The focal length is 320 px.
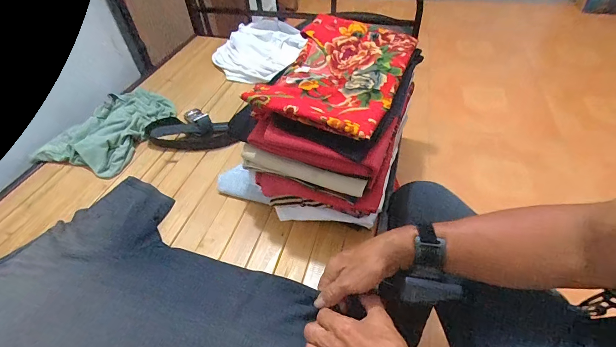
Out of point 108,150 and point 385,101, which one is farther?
point 108,150

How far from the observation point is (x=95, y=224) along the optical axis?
600 mm

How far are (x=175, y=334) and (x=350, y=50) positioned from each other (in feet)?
1.79

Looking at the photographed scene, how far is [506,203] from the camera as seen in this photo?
4.194 ft

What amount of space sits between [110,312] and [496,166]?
56.09 inches

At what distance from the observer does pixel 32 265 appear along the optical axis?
54.4 centimetres

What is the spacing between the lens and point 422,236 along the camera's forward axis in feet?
1.31

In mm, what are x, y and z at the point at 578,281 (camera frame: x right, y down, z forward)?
(295, 117, 349)

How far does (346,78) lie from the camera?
0.54 metres

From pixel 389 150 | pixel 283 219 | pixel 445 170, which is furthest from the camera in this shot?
pixel 445 170

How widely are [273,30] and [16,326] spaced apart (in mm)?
986

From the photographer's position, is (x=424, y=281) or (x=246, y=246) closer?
(x=424, y=281)

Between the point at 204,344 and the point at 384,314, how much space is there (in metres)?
0.26

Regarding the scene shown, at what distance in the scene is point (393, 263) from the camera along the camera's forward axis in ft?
1.32

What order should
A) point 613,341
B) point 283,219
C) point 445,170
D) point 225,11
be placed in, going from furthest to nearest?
point 445,170 > point 225,11 > point 283,219 > point 613,341

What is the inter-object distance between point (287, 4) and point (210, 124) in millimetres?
1846

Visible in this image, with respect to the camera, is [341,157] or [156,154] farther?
[156,154]

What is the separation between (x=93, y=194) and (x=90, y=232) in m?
0.10

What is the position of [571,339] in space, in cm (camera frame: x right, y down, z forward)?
(31.5, 19.8, 38.3)

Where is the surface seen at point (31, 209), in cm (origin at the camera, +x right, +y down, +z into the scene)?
(-55.4, 7.2, 64.1)

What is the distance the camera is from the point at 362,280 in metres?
0.41

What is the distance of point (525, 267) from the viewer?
36.6 centimetres

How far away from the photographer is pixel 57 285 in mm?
521
